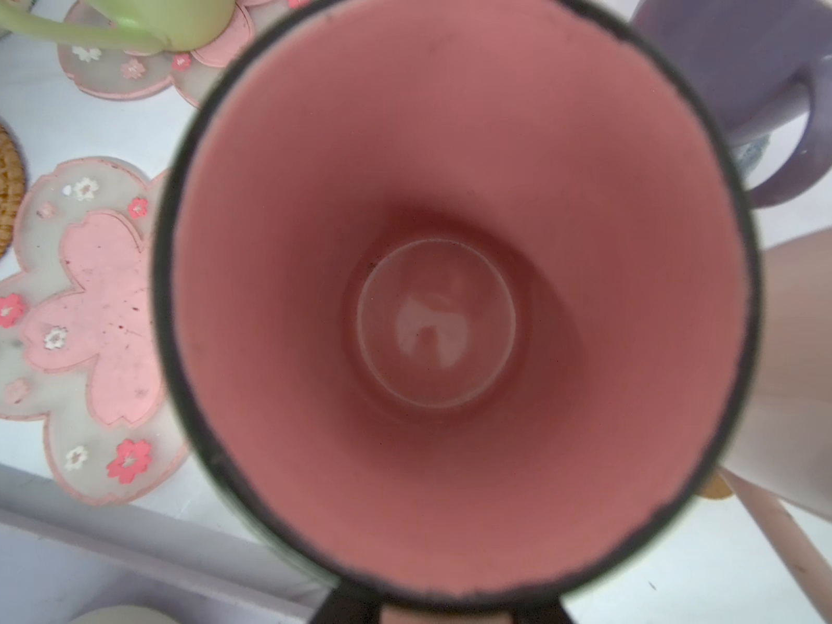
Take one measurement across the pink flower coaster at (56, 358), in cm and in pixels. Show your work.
True span ≈ 14.8 cm
Opposite edges: (50, 174), (78, 498)
Span in the image = sqrt((78 - 50)^2 + (498 - 174)^2) = 325 px
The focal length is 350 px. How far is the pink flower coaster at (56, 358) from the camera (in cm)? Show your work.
Distance from the camera = focal length * true span / span in the image = 350 * 14.8 / 325 = 15.9 cm
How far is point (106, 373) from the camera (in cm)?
16.3
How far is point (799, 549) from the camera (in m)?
0.114
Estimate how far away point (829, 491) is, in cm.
8.0
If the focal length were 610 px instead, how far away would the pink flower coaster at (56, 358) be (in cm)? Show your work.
Distance from the camera = focal length * true span / span in the image = 610 * 14.8 / 325 = 27.8 cm
